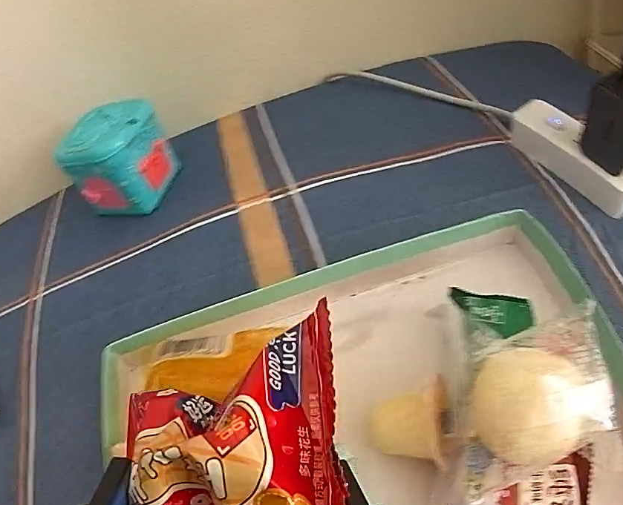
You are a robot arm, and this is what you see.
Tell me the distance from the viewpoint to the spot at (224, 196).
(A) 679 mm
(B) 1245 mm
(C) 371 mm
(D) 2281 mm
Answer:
C
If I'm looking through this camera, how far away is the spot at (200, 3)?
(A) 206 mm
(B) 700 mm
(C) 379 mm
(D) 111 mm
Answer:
C
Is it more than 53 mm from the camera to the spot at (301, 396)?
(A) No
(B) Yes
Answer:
B
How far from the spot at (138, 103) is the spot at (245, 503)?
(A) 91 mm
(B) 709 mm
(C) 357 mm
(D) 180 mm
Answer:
C
